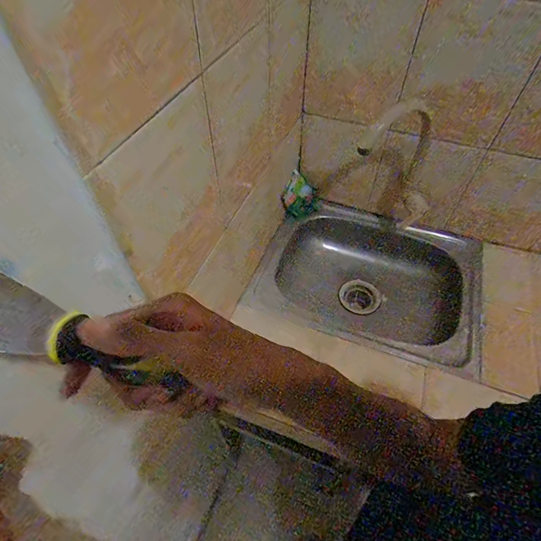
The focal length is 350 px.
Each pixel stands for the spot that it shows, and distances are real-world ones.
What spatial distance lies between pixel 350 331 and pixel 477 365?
0.24 metres

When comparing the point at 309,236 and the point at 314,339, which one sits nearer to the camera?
the point at 314,339

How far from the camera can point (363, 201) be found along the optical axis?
869 millimetres

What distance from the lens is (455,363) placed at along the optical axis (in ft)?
2.22

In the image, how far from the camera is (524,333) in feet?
2.04

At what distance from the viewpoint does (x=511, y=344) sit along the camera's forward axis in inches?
24.97

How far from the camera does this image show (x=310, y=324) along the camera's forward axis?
2.408 feet

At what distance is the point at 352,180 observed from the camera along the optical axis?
2.710ft

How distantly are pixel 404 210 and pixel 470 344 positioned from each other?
33.0cm

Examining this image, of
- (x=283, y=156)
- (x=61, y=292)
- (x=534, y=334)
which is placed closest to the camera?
(x=61, y=292)

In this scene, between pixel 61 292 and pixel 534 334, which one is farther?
pixel 534 334

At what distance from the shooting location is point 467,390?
2.103 ft

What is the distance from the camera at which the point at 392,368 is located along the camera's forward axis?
69.0 centimetres

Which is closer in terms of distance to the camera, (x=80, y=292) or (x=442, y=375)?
(x=80, y=292)

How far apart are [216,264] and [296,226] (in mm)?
293

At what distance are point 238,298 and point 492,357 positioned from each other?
1.644ft

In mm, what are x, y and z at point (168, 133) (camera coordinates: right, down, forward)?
(-199, -267, 683)

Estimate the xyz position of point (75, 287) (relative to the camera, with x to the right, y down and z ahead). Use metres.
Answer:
(-0.176, 0.015, 0.317)

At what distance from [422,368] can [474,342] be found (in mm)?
106

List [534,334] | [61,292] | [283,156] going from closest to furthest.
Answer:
[61,292] → [534,334] → [283,156]

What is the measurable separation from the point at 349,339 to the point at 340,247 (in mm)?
306

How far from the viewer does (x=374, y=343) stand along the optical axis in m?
0.70

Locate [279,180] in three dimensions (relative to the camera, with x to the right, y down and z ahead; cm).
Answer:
(2.2, -21.7, 84.4)
